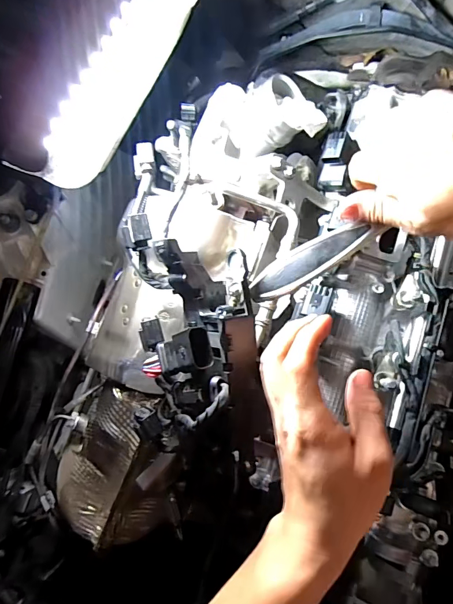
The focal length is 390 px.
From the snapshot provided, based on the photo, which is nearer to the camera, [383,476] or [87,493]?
[383,476]

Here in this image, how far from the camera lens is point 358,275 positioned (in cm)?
43.3

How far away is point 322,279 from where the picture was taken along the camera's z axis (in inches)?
16.98

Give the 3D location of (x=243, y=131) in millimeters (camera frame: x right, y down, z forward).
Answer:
(20, -195, 444)

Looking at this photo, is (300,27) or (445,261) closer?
(445,261)

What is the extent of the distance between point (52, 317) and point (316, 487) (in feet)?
1.38

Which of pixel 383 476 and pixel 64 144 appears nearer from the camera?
pixel 383 476

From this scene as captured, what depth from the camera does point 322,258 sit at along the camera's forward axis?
311 millimetres

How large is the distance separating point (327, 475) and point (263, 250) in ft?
0.76

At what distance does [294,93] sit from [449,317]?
1.015 feet

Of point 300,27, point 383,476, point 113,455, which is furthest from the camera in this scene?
point 300,27

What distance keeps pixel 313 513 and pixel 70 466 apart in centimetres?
32.6

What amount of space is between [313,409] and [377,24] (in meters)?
0.55

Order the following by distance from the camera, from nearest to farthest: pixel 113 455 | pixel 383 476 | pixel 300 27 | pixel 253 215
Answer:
pixel 383 476 → pixel 113 455 → pixel 253 215 → pixel 300 27

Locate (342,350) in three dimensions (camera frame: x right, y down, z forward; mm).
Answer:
(125, 52, 419)

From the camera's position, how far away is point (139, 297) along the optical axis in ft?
1.33

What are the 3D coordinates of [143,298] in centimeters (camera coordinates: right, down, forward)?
(-8.8, -0.3, 40.5)

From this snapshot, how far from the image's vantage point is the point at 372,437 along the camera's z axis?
0.25m

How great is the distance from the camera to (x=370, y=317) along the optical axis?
0.44 meters

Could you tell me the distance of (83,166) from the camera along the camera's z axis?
14.52 inches

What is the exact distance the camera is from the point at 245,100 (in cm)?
43.5

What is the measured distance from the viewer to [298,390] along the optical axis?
248mm

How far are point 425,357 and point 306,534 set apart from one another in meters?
0.19
